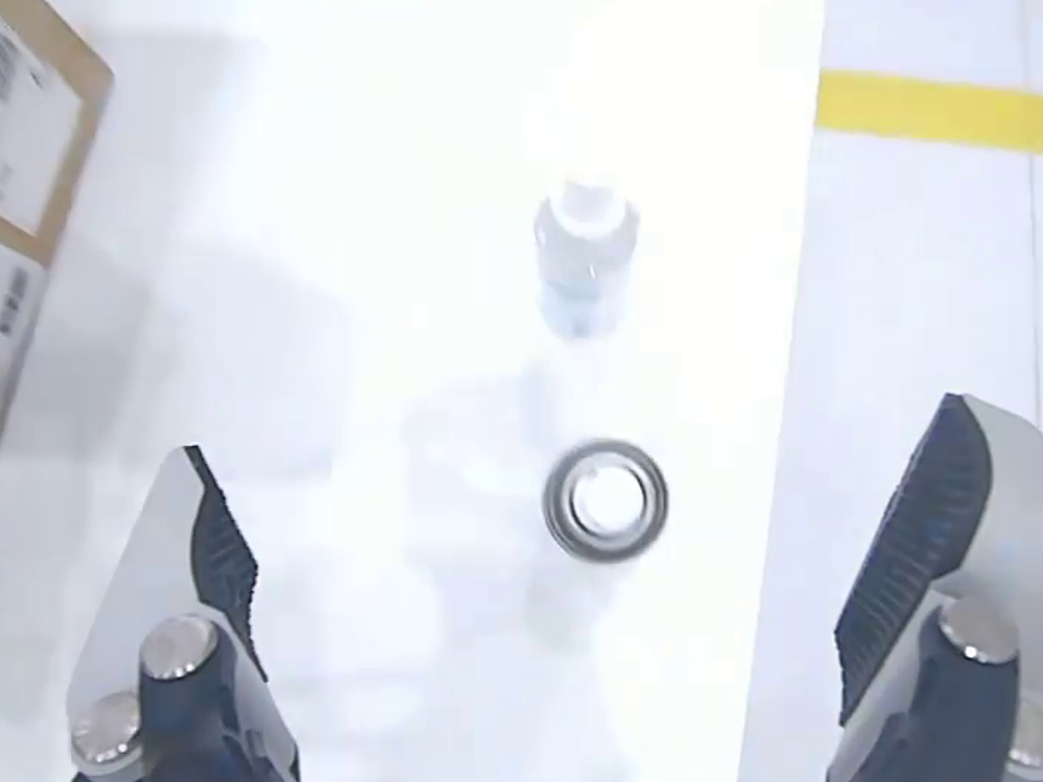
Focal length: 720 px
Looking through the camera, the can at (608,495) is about 33.4 centimeters away.
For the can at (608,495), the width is 5.7 centimeters.
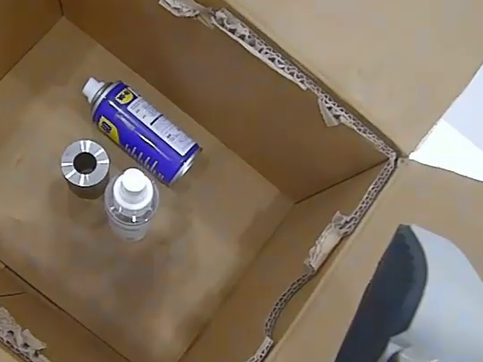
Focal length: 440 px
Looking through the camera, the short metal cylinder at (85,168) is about 36.1 centimeters away.
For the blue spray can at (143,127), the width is 4.4 centimeters.
